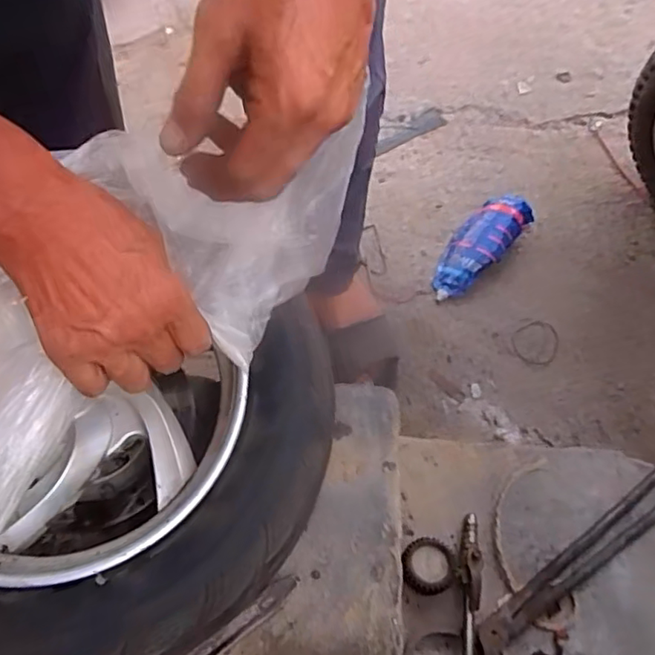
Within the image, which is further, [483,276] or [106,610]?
[483,276]

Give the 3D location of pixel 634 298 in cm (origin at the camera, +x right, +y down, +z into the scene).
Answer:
(52.7, -4.3, 107.4)

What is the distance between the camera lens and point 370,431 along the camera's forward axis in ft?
1.590

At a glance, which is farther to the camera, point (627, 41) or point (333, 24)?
point (627, 41)

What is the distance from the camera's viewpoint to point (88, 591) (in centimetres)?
32.0

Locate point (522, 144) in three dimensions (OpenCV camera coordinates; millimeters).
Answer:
(364, -340, 1190)

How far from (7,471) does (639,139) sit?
44.51 inches

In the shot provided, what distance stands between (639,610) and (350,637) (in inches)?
12.51

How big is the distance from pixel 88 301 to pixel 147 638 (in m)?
0.196

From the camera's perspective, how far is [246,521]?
0.346 m

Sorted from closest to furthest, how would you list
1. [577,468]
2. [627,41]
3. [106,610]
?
[106,610] → [577,468] → [627,41]

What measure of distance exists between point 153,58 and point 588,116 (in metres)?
0.879

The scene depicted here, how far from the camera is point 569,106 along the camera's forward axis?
1263mm

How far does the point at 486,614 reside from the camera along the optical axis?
53.5cm

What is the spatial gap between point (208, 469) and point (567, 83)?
1221mm

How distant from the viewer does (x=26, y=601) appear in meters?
0.318

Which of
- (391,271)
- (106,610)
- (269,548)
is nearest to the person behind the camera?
(106,610)

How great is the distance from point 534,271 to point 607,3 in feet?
2.502

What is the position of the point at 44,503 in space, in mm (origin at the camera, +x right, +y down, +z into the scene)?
(-189, 118, 363)

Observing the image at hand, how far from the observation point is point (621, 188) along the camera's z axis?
116.2 cm

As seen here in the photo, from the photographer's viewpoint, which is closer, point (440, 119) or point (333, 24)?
point (333, 24)

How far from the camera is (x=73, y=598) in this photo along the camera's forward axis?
0.318 m

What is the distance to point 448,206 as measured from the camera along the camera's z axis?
110.4cm
